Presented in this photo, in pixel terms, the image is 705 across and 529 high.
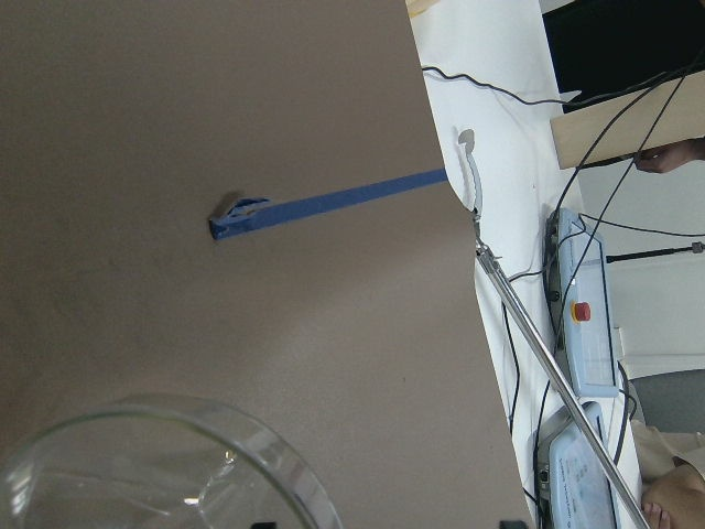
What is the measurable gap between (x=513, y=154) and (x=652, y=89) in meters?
0.252

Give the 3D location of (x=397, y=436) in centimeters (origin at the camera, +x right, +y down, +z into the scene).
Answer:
(2.7, 10.3, 31.3)

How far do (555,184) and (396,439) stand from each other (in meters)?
0.712

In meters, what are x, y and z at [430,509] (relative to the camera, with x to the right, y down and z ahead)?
(0.050, 0.156, 0.329)

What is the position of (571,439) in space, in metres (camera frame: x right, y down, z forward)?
(0.305, 0.240, 0.715)

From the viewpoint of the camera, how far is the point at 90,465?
0.594 ft

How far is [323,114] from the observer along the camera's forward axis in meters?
0.302

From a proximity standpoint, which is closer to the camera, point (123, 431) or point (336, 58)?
point (123, 431)

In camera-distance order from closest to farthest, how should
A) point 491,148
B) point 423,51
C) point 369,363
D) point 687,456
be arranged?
1. point 369,363
2. point 423,51
3. point 491,148
4. point 687,456

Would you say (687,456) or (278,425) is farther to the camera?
(687,456)

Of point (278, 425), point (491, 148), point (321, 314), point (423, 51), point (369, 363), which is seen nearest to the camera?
point (278, 425)

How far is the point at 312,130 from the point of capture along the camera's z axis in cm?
29.2

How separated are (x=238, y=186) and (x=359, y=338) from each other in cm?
11.3

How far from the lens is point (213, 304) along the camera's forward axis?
0.749ft

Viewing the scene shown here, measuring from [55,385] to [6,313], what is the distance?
0.029m

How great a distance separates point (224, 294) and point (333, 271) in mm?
75

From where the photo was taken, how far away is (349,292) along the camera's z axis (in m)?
0.298

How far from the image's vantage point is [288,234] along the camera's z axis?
0.879ft

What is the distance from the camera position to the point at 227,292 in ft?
0.770

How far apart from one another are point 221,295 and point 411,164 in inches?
7.41

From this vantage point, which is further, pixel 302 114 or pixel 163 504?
pixel 302 114

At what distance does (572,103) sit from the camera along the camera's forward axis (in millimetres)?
975

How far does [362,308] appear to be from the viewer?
30.5 centimetres
